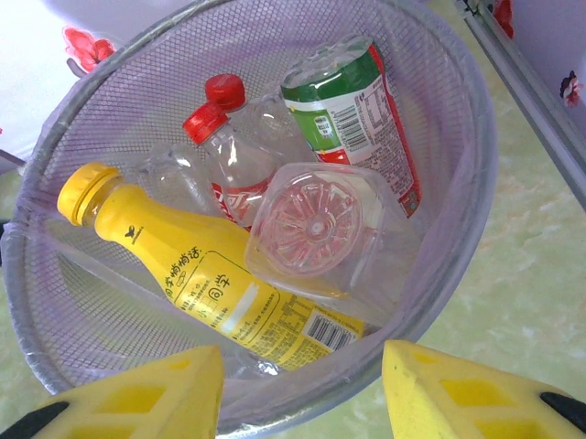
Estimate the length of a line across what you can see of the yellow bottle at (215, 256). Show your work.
Actual size ≈ 6.2 cm
Edges: (177, 305), (239, 227)
Size in the image = √((239 − 177)² + (305 − 227)²) = 100 px
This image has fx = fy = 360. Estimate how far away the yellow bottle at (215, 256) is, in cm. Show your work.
Depth = focal length × actual size ÷ size in the image = 360 × 6.2 ÷ 100 = 22.3 cm
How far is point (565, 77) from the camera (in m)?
0.445
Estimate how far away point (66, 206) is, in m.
0.215
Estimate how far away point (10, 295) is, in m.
0.187
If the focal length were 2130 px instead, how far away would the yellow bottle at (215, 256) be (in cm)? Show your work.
Depth = focal length × actual size ÷ size in the image = 2130 × 6.2 ÷ 100 = 132.1 cm
